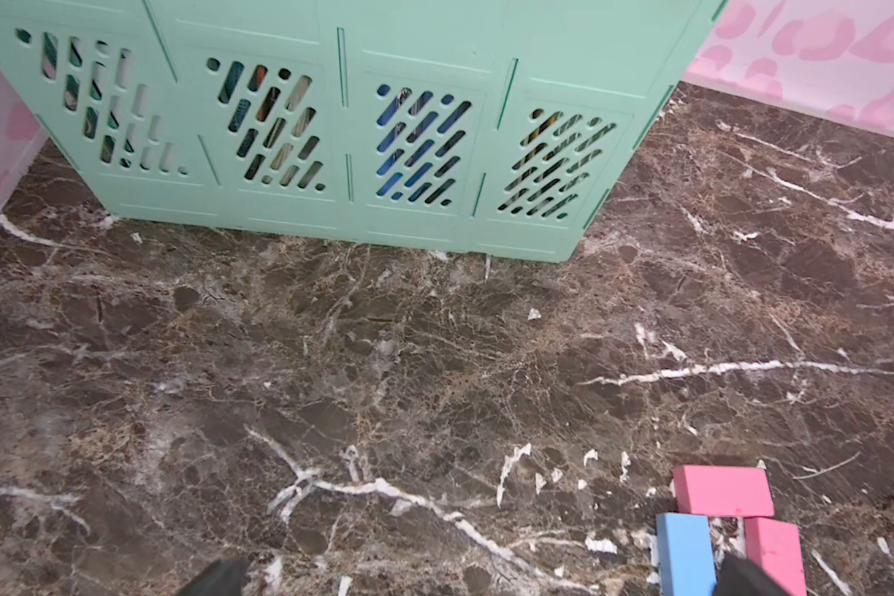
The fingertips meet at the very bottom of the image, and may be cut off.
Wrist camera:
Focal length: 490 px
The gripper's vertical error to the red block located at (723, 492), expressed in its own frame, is 6.2 inches down.
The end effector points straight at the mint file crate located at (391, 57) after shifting 1.7 inches left and 3.2 inches up.
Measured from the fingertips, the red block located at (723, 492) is 11.0 inches away.
